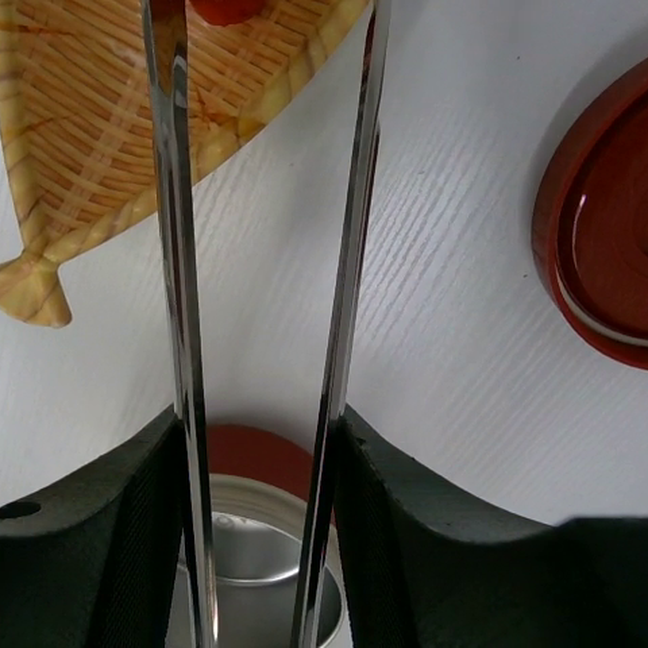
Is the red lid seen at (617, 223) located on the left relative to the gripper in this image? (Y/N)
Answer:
N
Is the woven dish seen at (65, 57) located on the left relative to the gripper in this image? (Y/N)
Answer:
Y
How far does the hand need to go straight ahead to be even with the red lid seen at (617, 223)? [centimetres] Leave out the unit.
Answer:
6.4
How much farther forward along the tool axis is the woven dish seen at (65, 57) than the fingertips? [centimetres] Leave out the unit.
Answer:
8.4
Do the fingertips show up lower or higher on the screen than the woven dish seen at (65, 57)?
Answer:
lower
